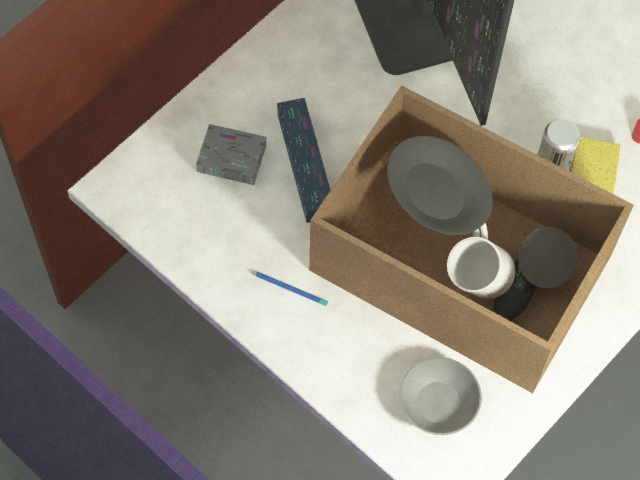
Question: Less than 4 m from the camera: is that where the coaster at (x=547, y=257) is? Return a boolean.
Answer: true

Question: Based on this photo, what's the distance between the box at (x=231, y=154) and the surface at (x=579, y=283) in m? A rough figure will do.
Answer: 0.6

Question: What depth does the camera see the mug at (x=481, y=266) at in m? A rough figure will do.
Answer: 2.2

Question: Less than 1 m from the camera: is that where the box at (x=231, y=154) is? Return a boolean.
Answer: false

